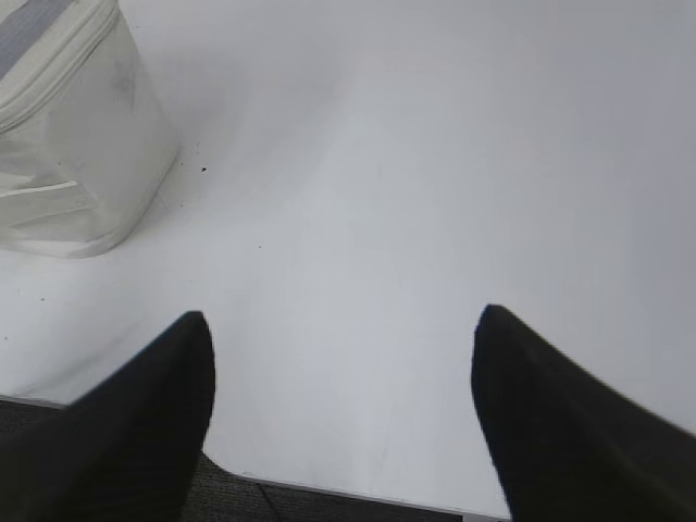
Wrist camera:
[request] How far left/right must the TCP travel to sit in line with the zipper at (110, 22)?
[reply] Left by 13.5 centimeters.
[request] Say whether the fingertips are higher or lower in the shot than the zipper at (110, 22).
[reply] Lower.
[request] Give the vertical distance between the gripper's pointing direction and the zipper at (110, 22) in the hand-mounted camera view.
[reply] Up by 5.9 centimeters.
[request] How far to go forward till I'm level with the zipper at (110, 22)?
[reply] 24.9 centimeters.
